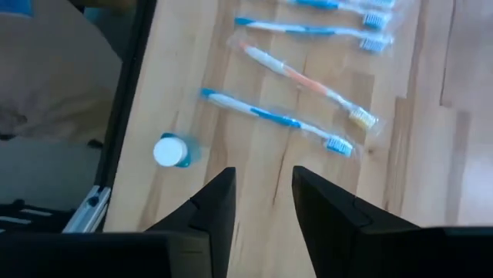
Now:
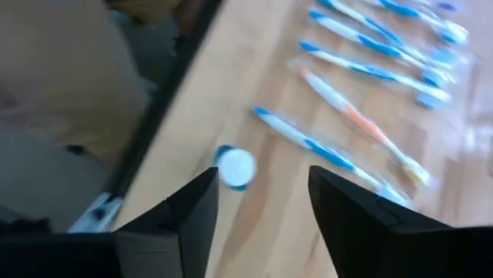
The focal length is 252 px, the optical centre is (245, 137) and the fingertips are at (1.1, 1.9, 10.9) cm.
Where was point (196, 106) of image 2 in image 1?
[153, 100]
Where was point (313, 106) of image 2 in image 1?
[259, 76]
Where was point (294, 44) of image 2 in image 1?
[230, 21]
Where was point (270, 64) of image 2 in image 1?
[212, 46]
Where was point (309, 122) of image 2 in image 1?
[256, 91]
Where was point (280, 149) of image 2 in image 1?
[232, 121]
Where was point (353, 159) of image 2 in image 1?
[300, 117]
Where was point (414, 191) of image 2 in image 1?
[363, 134]
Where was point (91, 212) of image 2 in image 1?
[87, 201]
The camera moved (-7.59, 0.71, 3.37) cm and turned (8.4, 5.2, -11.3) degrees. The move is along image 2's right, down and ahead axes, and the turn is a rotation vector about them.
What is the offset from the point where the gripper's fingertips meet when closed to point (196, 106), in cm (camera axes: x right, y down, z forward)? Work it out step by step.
In image 1: (153, 100)
Lens distortion: small
With the camera's turn undone = (153, 100) rotated by (-8.4, -5.2, 11.3) degrees = (134, 116)
Disparity in x = 134 − 196 = -62 px
Pixels from centre = 134 − 245 = -111 px
Depth = (focal length × move right − pixels from centre × move ahead) / disparity = (252 × (-7.59) − (-111) × 3.37) / (-62) = (-1912.68 − (-374.07)) / (-62) = -1538.61 / (-62) = 24.8 cm
Right of the camera = (x − centre x) × depth / focal length = (196 − 245) × 24.8 / 252 = -4.8 cm
Down from the camera = (y − centre y) × depth / focal length = (106 − 137) × 24.8 / 252 = -3.1 cm
Offset = (right, down, depth) − fingertips = (-4.8, -3.1, 24.8) − (1.1, 1.9, 10.9) = (-5.9, -5.0, 13.9) cm
Is that point where the fingertips would close? no
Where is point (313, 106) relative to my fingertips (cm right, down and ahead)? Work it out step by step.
In image 1: (259, 76)
Lens distortion: small
With the camera's turn undone = (259, 76) rotated by (-8.4, -5.2, 11.3) degrees = (244, 116)
Disparity in x = 244 − 313 = -69 px
Pixels from centre = 244 − 245 = -1 px
Depth = (focal length × move right − pixels from centre × move ahead) / disparity = (252 × (-7.59) − (-1) × 3.37) / (-69) = (-1912.68 − (-3.37)) / (-69) = -1909.31 / (-69) = 27.7 cm
Right of the camera ≈ 7.6 cm
Down from the camera ≈ -3.3 cm
Offset = (right, down, depth) − fingertips = (7.6, -3.3, 27.7) − (1.1, 1.9, 10.9) = (6.5, -5.2, 16.8) cm
Is that point where the fingertips would close? no
